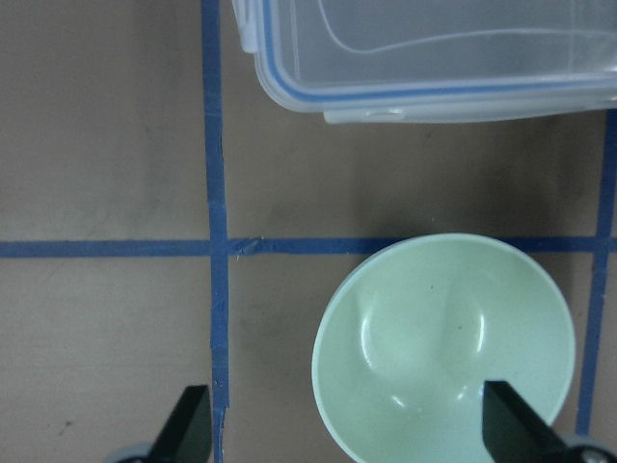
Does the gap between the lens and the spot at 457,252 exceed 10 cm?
Yes.
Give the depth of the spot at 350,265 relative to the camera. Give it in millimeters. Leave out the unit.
272
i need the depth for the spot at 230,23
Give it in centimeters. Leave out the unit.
24.7
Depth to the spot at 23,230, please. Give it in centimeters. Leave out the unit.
25.6
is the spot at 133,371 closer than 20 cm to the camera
No.
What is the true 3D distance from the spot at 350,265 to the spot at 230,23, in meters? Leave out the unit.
0.154
